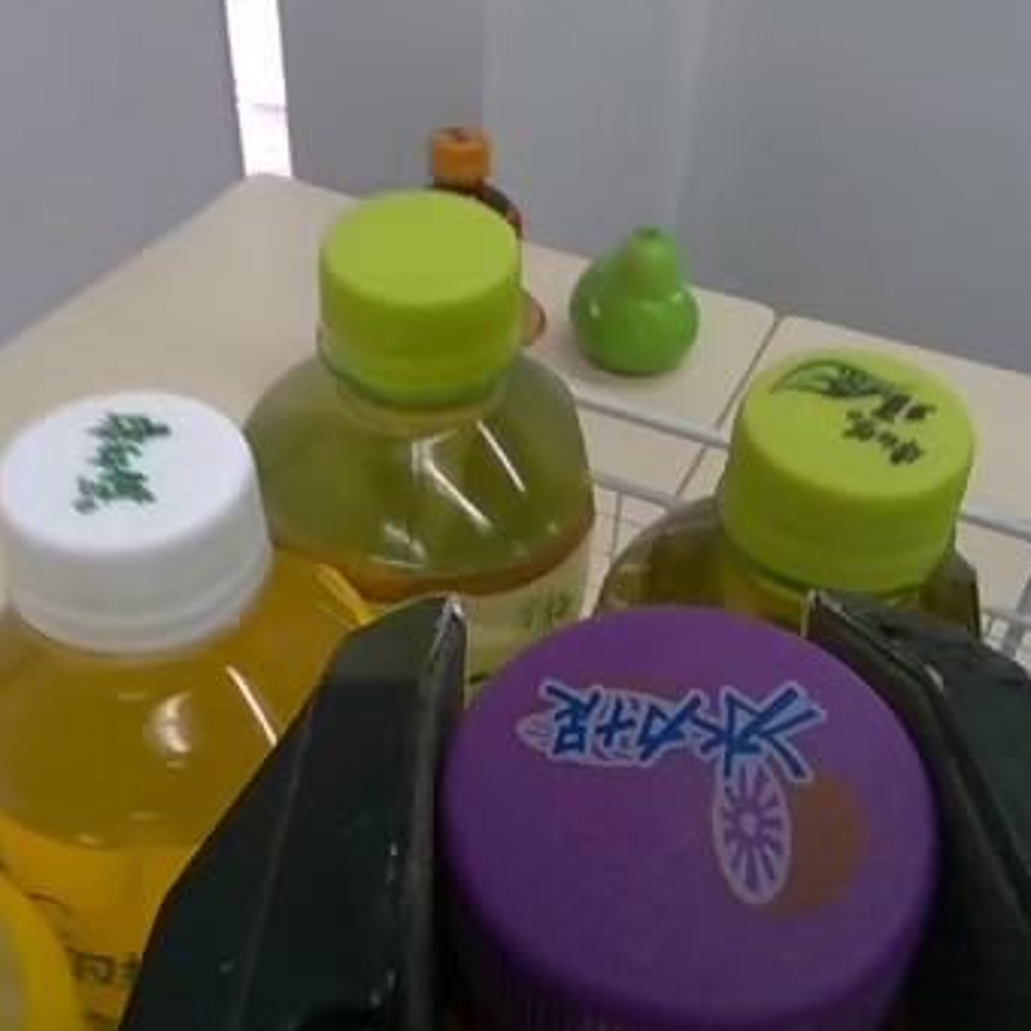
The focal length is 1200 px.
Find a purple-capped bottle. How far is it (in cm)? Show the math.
Pixel: (689, 811)
Opposite edges: (441, 830), (912, 960)
Apparent size = √((912 − 441)² + (960 − 830)²) = 489 px
Physical size ≈ 2.7 cm
Distance = focal length × physical size / apparent size = 1200 × 2.7 / 489 = 6.6 cm
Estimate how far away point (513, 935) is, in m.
0.065
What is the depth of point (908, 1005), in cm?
7.1
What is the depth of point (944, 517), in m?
0.131
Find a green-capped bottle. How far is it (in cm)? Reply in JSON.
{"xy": [850, 453], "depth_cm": 12.9}
